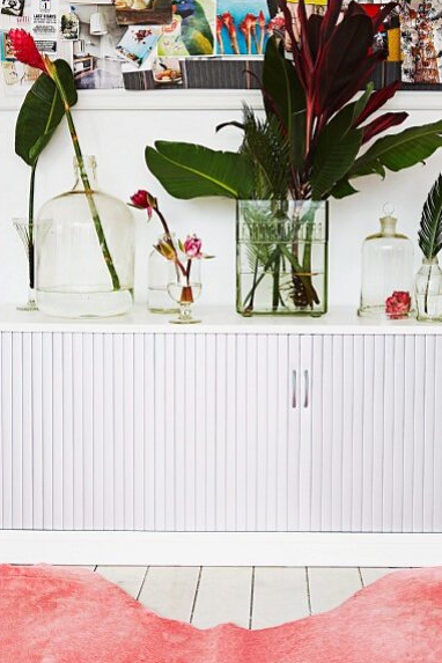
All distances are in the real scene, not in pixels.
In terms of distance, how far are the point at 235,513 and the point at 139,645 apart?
58 centimetres

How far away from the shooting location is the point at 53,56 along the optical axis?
3039 millimetres

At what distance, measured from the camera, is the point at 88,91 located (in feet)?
9.98

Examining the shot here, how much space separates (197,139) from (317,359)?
0.88 meters

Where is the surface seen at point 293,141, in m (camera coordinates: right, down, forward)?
(0.20, -0.52, 2.68)

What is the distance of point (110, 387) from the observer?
267 cm

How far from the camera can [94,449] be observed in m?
2.68

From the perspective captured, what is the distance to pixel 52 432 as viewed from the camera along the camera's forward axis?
8.81ft

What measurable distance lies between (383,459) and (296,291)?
0.51 metres

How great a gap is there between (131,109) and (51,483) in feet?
3.82

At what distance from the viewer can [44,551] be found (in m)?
2.70

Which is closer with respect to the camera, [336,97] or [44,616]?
[44,616]

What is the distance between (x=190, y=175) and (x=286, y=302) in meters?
0.46

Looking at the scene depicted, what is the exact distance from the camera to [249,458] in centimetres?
266

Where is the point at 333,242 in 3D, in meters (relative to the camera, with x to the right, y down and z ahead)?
(0.36, -0.28, 3.09)

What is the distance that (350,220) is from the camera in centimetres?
309

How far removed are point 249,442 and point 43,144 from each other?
112 cm

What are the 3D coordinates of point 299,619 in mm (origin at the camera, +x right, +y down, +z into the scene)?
(180, 652, 2337)

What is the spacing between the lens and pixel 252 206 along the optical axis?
2.71m
